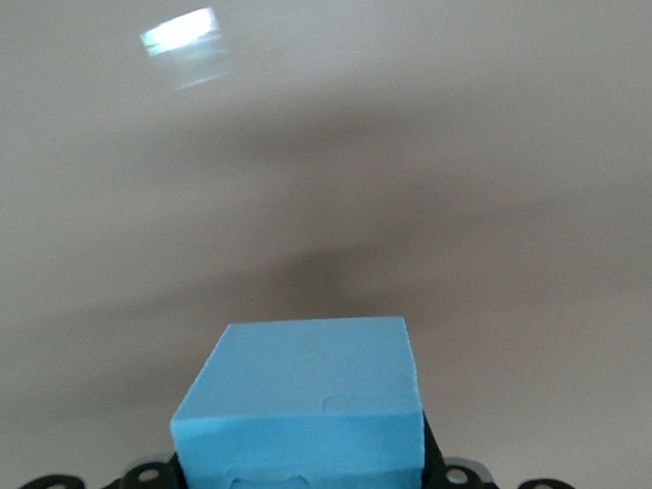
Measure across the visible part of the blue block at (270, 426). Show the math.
True span ≈ 6.1 cm
Edges: (172, 426), (422, 426)
Span in pixels = 422 − 172 = 250 px
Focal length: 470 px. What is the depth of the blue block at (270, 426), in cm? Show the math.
Depth = focal length × true span ÷ span in pixels = 470 × 6.1 ÷ 250 = 11.5 cm
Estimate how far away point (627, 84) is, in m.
0.239
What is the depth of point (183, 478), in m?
0.120
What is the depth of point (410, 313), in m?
0.285
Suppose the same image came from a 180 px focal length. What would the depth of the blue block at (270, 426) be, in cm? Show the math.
Depth = focal length × true span ÷ span in pixels = 180 × 6.1 ÷ 250 = 4.4 cm
